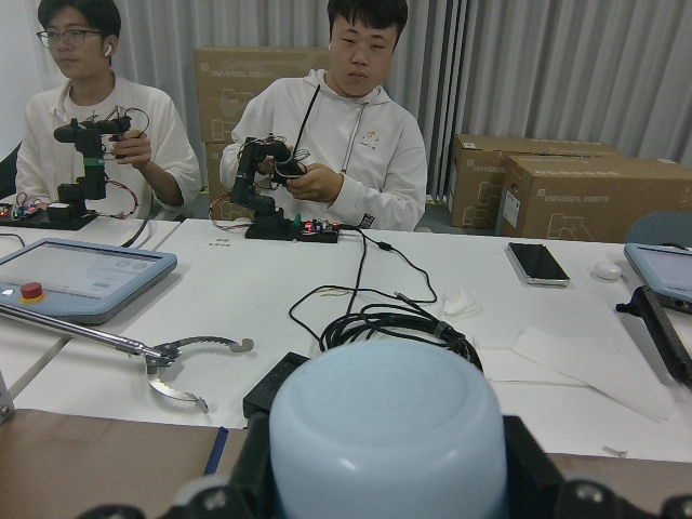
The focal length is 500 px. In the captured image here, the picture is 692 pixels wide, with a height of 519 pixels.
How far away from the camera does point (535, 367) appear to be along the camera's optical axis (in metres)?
0.711

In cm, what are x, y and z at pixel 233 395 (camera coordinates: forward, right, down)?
(64.3, -14.7, 17.4)

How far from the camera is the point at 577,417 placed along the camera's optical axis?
62.7 centimetres

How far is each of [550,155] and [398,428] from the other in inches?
118.19

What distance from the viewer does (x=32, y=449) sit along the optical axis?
18.08 inches

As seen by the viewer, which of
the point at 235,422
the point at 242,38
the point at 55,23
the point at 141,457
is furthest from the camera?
the point at 242,38

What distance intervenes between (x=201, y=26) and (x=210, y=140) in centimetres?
74.4

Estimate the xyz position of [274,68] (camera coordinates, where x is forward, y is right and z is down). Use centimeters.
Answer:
(268.2, -39.5, -101.8)

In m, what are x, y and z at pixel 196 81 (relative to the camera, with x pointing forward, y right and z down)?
(2.678, -0.809, -0.948)

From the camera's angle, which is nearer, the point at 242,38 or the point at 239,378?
the point at 239,378

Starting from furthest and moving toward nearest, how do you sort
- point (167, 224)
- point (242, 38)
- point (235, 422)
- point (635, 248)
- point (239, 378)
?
point (242, 38) > point (167, 224) > point (635, 248) > point (239, 378) > point (235, 422)

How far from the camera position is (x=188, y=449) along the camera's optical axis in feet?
1.532

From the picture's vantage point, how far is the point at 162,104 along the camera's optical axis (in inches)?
58.23

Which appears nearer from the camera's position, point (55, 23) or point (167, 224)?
point (167, 224)

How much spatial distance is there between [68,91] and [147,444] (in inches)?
51.03

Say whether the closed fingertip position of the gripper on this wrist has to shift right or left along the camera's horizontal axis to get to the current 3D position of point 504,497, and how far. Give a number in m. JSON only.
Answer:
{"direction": "right", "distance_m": 0.027}

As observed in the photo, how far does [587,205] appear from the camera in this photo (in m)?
2.515

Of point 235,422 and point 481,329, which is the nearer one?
point 235,422

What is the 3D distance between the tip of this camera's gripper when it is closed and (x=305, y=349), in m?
0.582

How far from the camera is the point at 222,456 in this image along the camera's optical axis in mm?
460

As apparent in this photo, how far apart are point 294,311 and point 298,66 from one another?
7.188 feet

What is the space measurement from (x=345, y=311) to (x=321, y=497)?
71.8 centimetres

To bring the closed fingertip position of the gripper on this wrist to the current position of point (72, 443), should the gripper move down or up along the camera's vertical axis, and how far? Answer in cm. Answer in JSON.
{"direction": "down", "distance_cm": 11.4}

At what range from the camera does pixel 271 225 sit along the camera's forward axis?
1077mm

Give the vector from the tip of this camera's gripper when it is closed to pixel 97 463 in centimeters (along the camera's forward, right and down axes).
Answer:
(29.0, -23.7, 12.6)

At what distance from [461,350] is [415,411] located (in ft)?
2.050

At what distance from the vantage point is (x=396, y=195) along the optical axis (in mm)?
1366
